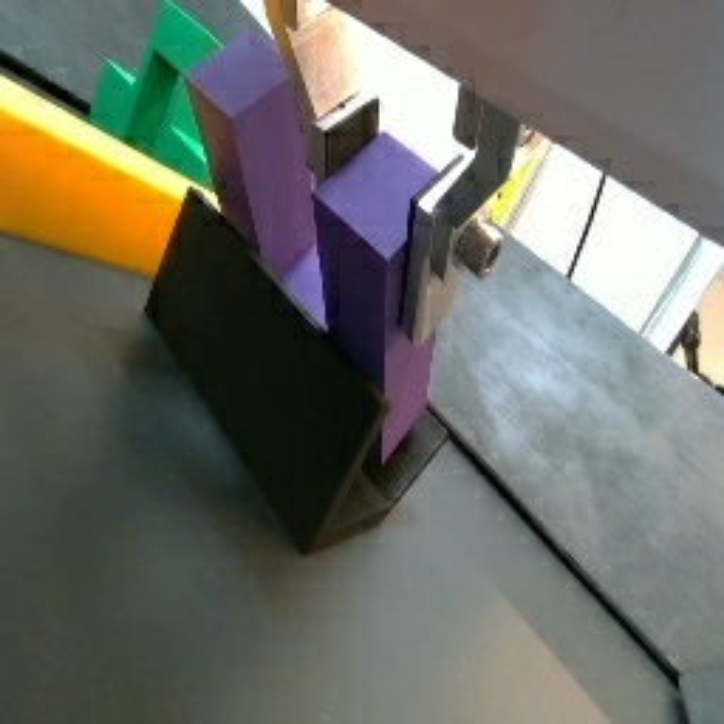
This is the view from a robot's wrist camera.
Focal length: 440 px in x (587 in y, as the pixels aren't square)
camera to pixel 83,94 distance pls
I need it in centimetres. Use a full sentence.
The scene depth at pixel 83,94 is 38.7 cm.

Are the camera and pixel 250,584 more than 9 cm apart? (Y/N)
Y

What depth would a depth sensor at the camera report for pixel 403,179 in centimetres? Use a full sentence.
By my estimate, pixel 403,179 is 12.9 cm from the camera.

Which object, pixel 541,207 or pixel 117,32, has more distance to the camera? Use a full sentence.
Of pixel 541,207 and pixel 117,32, the one sitting further away is pixel 541,207.

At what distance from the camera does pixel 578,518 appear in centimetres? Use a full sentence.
Relative to the camera, pixel 578,518 sits at a depth of 32.6 cm.

